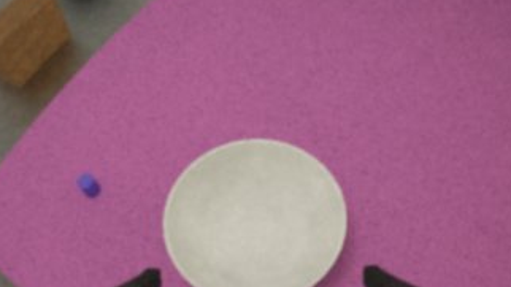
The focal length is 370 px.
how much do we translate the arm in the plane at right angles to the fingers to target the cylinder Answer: Left: 0.206 meters; up: 0.016 meters
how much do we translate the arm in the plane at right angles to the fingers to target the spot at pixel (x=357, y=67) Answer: Right: 0.147 meters; up: 0.187 meters
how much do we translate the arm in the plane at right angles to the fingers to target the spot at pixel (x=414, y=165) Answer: Right: 0.192 meters; up: 0.040 meters
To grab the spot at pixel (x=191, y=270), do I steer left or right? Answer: Left
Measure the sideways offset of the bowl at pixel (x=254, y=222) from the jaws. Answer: Left: 0.007 meters
